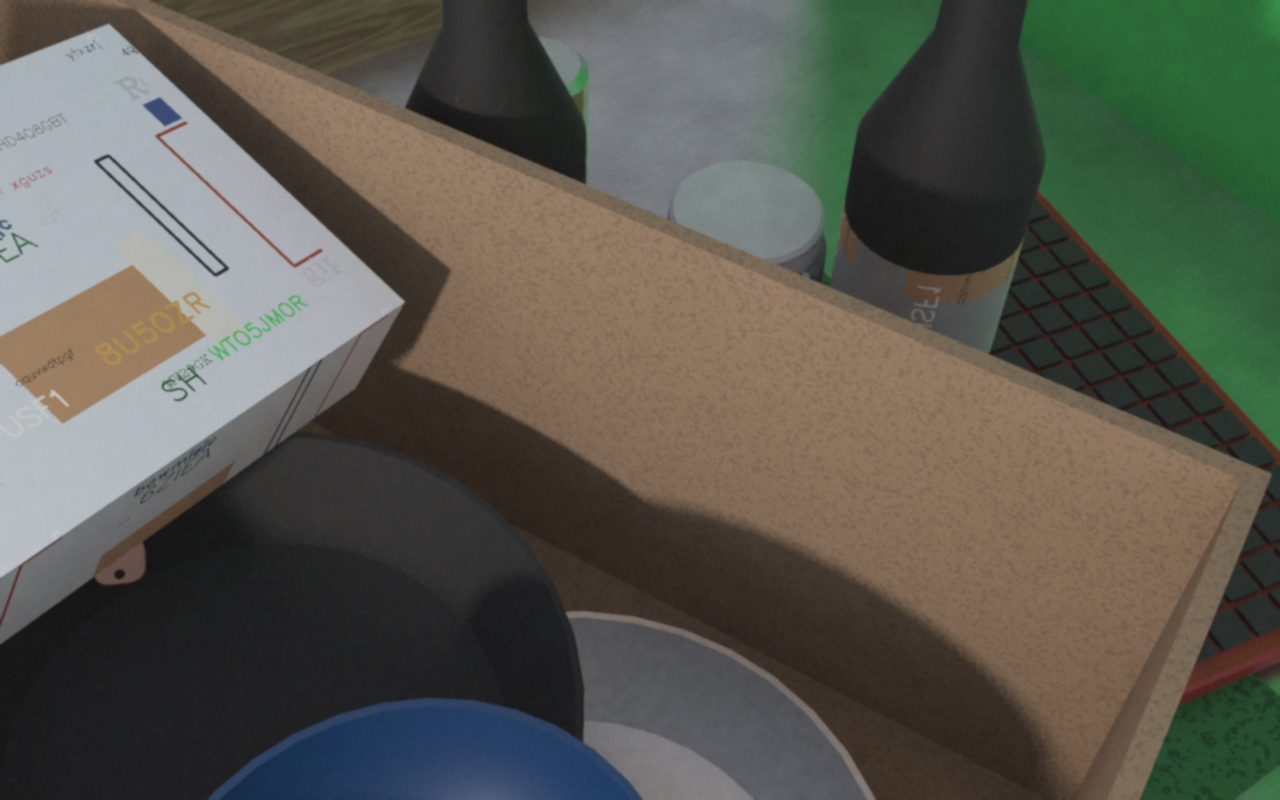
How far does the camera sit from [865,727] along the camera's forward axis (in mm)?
643

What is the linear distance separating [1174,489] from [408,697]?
0.949 ft

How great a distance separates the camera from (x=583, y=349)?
0.590 metres

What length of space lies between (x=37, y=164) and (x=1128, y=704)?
41.8cm

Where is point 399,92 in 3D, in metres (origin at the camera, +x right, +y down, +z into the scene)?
(-0.146, -0.187, 0.926)

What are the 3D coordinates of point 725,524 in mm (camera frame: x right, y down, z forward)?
(35, 50, 617)

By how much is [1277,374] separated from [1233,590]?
0.543 ft

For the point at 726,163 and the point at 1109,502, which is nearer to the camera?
the point at 1109,502

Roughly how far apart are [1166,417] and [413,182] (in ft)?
1.292

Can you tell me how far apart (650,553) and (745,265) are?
188mm

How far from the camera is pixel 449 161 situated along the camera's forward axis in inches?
21.97

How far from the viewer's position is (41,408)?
1.557 ft

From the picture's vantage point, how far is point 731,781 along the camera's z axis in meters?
0.620

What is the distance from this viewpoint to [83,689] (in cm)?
57.6

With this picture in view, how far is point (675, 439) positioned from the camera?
0.597m

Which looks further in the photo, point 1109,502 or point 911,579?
point 911,579

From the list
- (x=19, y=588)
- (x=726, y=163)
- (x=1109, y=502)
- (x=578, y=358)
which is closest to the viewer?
(x=19, y=588)

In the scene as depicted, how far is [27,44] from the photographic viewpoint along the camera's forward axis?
2.156 feet

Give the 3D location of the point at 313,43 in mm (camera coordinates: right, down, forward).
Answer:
(-225, -246, 1049)

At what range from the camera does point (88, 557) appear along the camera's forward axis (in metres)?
0.491

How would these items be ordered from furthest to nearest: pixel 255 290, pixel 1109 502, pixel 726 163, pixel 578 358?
1. pixel 726 163
2. pixel 578 358
3. pixel 255 290
4. pixel 1109 502

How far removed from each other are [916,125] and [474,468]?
0.252m
